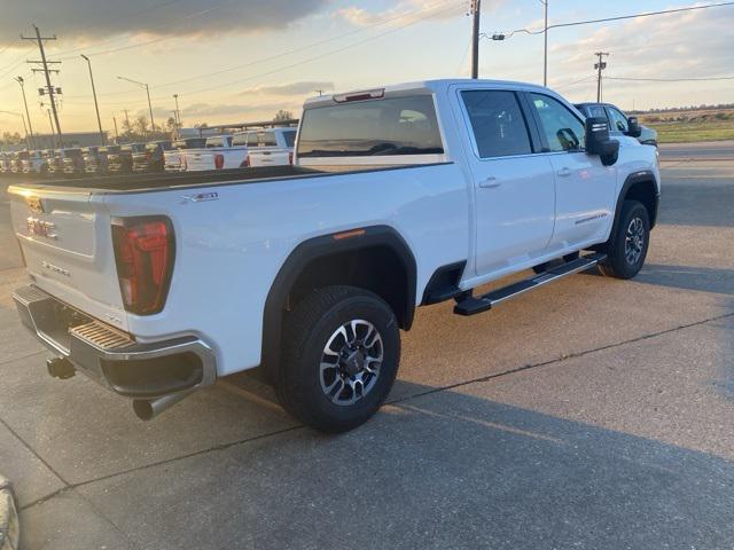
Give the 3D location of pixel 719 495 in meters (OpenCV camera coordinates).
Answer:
(1.64, 1.03, 2.75)

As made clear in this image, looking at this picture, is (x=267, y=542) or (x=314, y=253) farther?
(x=314, y=253)

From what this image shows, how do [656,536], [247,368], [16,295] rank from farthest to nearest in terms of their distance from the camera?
[16,295] > [247,368] > [656,536]

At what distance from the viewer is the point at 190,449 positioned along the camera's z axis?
3447 millimetres

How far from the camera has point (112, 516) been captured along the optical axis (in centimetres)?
284

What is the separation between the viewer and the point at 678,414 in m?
3.53

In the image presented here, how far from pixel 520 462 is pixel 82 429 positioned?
2.67m

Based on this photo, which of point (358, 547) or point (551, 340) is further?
point (551, 340)

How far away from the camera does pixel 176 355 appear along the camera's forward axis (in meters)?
2.72

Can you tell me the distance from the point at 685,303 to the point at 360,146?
345 centimetres

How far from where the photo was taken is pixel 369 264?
3770 mm

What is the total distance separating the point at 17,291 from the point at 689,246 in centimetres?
782

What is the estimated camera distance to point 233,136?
20.1 meters

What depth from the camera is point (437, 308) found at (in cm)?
579

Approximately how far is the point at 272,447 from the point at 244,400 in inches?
27.9

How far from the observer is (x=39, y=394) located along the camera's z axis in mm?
4270

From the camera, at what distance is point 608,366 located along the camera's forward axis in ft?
13.9

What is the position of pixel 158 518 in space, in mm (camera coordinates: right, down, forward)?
(-989, 1158, 2812)

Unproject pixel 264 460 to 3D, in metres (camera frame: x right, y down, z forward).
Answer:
(-0.57, 1.03, 3.29)

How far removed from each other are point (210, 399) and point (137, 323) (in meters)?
1.56

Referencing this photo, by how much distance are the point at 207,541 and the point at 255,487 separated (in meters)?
0.43

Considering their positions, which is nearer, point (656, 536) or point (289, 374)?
point (656, 536)

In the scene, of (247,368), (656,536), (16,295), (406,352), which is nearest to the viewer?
(656,536)
